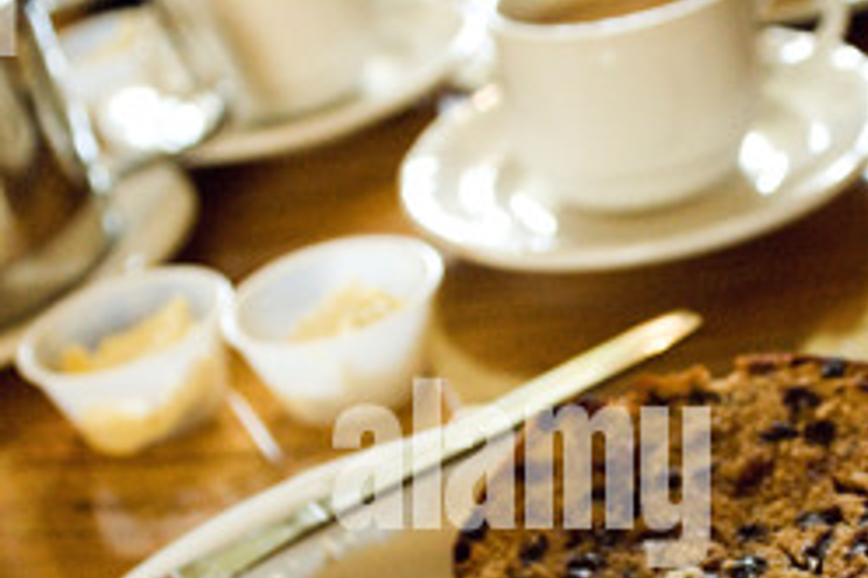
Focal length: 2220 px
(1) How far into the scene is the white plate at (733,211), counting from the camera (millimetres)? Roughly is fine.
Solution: 652 millimeters
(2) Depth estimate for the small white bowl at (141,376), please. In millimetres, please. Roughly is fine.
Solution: 642 millimeters
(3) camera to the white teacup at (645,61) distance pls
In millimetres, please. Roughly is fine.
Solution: 629 millimeters
